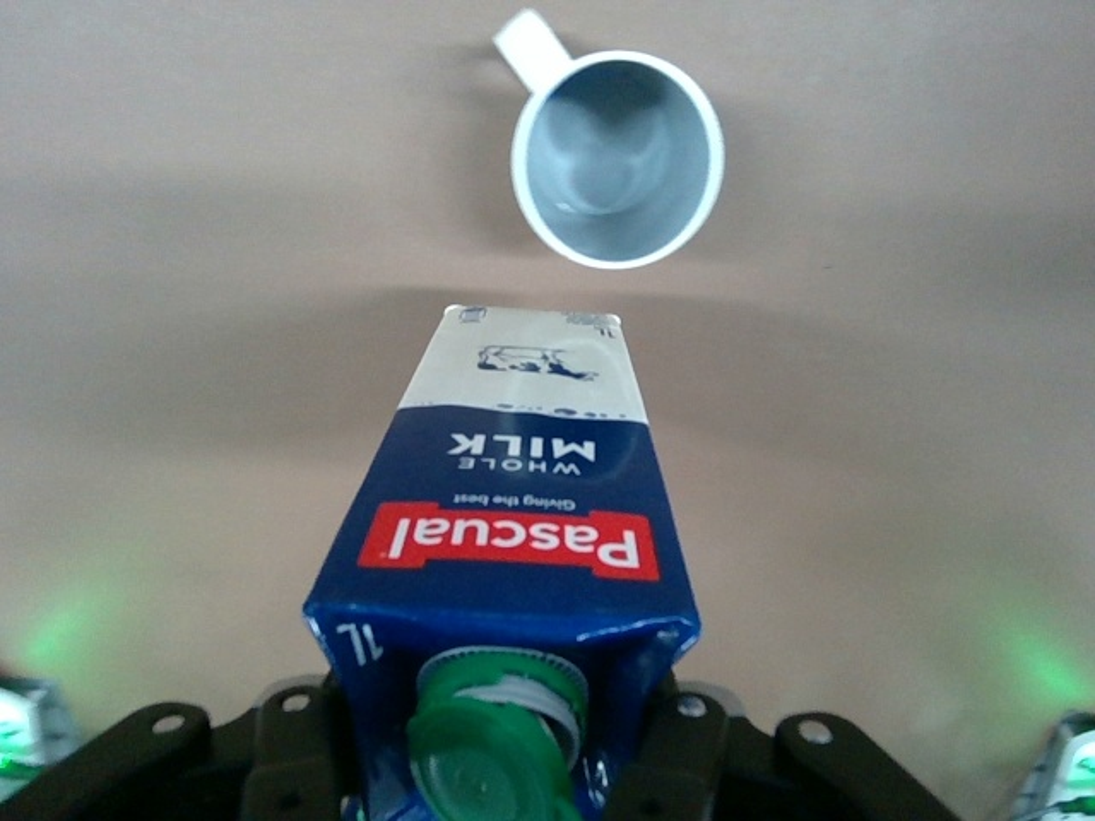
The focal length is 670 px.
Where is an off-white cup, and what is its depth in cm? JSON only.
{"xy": [618, 156], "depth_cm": 35.2}
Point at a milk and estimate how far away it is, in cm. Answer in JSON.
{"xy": [512, 565], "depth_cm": 11.7}
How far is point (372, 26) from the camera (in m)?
0.322
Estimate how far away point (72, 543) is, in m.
0.464
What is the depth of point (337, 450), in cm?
43.1
